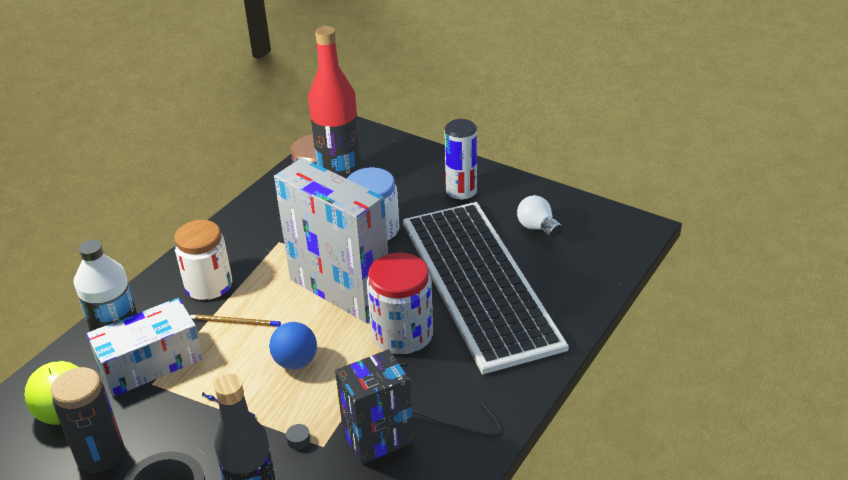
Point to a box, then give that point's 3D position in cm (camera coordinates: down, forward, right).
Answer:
[375,405], at (20.2, 124.4, -5.9)

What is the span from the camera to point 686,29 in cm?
367.8

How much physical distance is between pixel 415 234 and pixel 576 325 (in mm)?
311

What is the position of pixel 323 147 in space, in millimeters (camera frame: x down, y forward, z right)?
(-152, 1668, -165)

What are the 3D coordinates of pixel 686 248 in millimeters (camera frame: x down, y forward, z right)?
(23, 2735, 706)

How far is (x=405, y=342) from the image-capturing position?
1424 mm

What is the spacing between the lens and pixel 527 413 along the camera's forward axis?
1.35 m

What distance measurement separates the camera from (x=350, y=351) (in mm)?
1454

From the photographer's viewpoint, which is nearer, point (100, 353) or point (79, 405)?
point (79, 405)

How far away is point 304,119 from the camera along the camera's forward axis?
129.71 inches

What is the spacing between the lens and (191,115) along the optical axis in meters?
3.34

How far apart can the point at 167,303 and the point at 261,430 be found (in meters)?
0.36

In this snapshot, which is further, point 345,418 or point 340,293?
point 340,293

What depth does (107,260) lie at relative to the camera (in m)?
1.39

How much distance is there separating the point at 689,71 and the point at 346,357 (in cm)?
236.3

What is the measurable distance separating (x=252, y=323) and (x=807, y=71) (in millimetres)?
2563

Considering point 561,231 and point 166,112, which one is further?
point 166,112

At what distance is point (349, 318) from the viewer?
1.51 meters
